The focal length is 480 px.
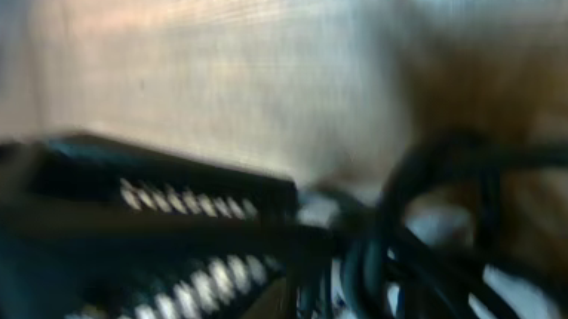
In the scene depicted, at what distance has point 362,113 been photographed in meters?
0.160

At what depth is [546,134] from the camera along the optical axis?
10.6 cm

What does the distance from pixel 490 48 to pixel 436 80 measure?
0.064ft

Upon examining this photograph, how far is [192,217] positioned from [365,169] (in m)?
0.064

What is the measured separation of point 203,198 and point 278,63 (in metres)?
0.066

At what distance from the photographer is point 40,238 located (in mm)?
106

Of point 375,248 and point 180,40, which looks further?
point 180,40

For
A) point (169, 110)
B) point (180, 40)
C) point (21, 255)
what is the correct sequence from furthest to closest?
1. point (169, 110)
2. point (180, 40)
3. point (21, 255)

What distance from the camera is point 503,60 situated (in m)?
0.112

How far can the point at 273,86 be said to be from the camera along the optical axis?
0.204 m

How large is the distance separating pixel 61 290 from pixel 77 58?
432 mm

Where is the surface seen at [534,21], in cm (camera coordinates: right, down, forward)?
(5.8, -3.2, 10.3)

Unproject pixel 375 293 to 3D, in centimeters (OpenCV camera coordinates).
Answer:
(2.3, 3.2, 11.8)

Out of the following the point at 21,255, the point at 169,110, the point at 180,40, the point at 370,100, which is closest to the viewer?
the point at 21,255

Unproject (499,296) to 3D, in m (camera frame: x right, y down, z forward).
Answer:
(0.054, 0.035, 0.118)

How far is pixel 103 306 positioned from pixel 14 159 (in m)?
0.059

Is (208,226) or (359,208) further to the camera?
(359,208)

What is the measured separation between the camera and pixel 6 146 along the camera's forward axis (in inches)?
6.55

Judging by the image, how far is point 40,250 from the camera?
106 mm

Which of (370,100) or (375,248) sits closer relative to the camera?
(375,248)

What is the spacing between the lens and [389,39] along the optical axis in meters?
0.143

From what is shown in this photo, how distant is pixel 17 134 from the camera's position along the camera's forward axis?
733 mm

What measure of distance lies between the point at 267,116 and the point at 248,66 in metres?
0.026
